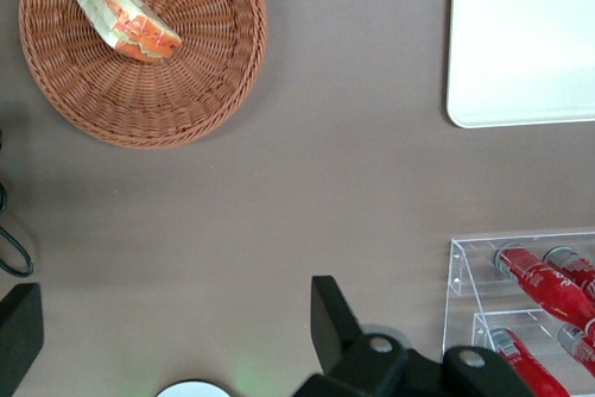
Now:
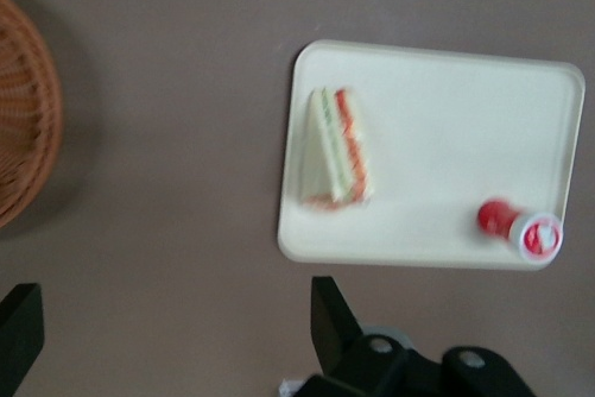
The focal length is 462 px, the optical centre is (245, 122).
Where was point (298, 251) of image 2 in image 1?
[465, 118]
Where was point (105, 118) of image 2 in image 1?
[289, 21]
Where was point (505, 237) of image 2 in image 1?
out of view
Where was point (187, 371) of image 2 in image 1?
[374, 232]
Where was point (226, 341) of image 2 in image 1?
[405, 204]
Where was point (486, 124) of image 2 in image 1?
out of view
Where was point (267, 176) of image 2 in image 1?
[434, 56]
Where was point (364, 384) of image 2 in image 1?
on the gripper
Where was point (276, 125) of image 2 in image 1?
[439, 9]
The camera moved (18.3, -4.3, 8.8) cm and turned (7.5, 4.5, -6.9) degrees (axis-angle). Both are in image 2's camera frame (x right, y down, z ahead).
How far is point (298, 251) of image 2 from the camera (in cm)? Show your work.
In image 1: (465, 118)
Lens distortion: small
Without the rotation = (465, 118) rotated by (-7.5, -4.5, 6.9) degrees = (419, 202)
Shift in x = 419 - 298 = 121 px
Pixels from centre = 419 - 245 = 174 px
Depth = (focal length · move right - pixels from centre · move ahead) / shift = (462 · 18.3 - 174 · 8.8) / 121 = (8454.6 - 1531.2) / 121 = 6923.4 / 121 = 57.2 cm
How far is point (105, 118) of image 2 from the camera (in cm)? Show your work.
In image 1: (289, 21)
Lens distortion: small
Without the rotation = (289, 21) rotated by (-7.5, -4.5, 6.9) degrees = (260, 87)
Shift in x = 260 - 105 = 155 px
Pixels from centre = 260 - 245 = 15 px
Depth = (focal length · move right - pixels from centre · move ahead) / shift = (462 · 18.3 - 15 · 8.8) / 155 = (8454.6 - 132) / 155 = 8322.6 / 155 = 53.7 cm
